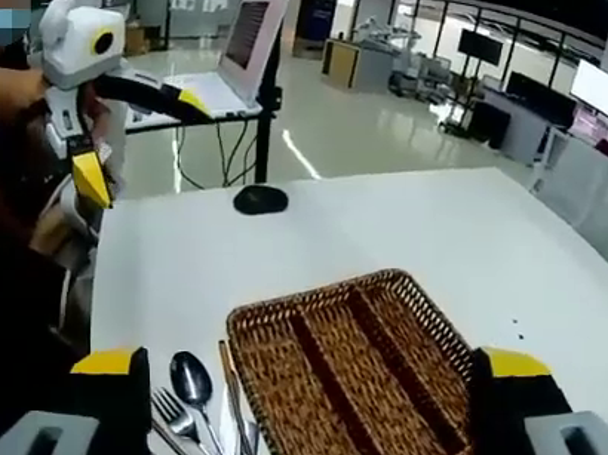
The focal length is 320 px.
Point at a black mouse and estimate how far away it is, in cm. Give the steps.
Pixel: (255, 199)
Edges: (233, 200), (288, 200)
Span in the image = 288 − 233 = 55 px
Actual span ≈ 10.2 cm
Depth = focal length × actual span / span in the image = 320 × 10.2 / 55 = 59.3 cm
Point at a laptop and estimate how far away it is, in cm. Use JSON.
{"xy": [226, 89], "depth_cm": 66.6}
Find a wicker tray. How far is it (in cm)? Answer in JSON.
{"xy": [352, 366], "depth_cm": 34.2}
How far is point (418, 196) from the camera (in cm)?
71.2
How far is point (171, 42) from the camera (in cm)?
520.3
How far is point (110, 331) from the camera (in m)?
0.327
